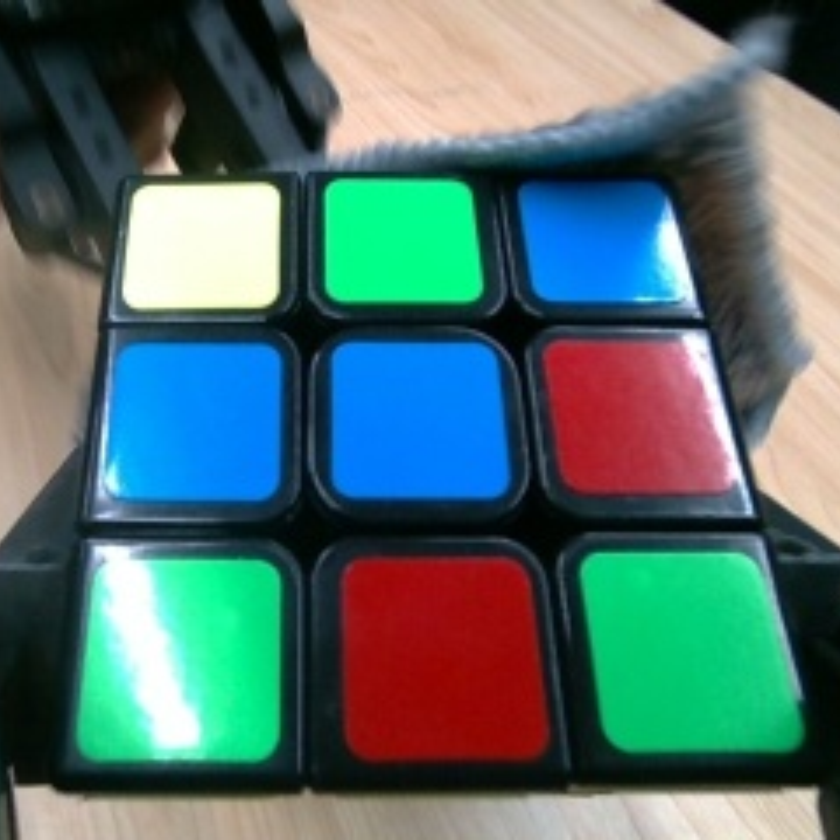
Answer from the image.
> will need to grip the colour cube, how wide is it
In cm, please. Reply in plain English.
The colour cube is roughly 6.2 cm across.
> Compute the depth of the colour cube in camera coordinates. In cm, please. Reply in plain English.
Looking through the camera, the colour cube is about 6.7 cm away.
